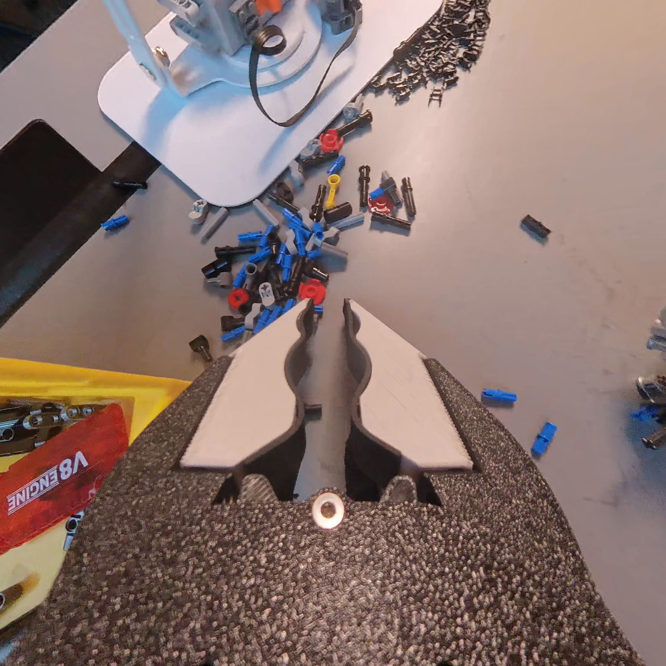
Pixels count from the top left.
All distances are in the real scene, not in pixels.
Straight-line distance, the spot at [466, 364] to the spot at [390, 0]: 253 mm.
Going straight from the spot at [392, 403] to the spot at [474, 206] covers 145 mm.
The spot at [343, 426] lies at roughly 151 mm from the camera.
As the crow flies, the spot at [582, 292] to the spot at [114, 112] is 328 mm.
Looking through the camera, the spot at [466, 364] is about 150 mm away.
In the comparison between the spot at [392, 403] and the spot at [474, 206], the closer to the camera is the spot at [392, 403].
